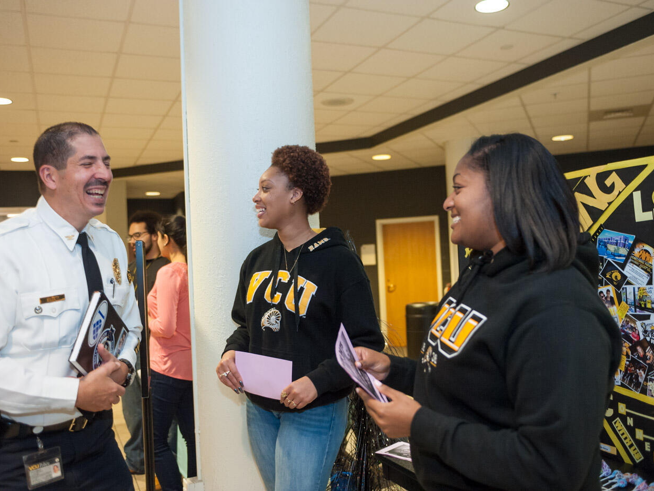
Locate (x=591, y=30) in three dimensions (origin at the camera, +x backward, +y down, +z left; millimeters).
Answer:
(-4238, -1710, -2105)

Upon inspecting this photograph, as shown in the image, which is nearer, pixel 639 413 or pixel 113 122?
pixel 639 413

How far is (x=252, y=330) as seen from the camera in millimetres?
1749

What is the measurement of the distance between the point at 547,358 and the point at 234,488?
5.22ft

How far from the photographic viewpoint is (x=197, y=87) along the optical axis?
217 cm

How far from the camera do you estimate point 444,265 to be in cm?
926

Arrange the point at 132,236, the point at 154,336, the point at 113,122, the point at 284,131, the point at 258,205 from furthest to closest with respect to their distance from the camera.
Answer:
1. the point at 113,122
2. the point at 132,236
3. the point at 154,336
4. the point at 284,131
5. the point at 258,205

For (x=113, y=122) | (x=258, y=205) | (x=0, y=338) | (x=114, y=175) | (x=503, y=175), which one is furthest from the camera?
(x=114, y=175)

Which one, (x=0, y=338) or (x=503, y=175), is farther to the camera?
(x=0, y=338)

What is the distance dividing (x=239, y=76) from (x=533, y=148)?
1.38 m

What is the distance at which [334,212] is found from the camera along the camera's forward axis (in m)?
9.84

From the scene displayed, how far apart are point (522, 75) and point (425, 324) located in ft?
11.7

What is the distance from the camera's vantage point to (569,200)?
1.04m

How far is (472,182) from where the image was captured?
1.11m

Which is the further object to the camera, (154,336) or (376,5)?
(376,5)

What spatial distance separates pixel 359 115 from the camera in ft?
20.7

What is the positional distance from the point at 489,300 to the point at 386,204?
28.5 ft

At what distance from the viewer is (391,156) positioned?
8.19m

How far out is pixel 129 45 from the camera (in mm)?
4013

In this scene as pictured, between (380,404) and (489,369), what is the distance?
245 millimetres

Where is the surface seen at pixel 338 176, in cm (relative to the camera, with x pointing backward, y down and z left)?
(-993, -130, -21)

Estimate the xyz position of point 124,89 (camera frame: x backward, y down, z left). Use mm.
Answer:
(-4992, -1474, 1921)

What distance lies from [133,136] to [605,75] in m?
5.35
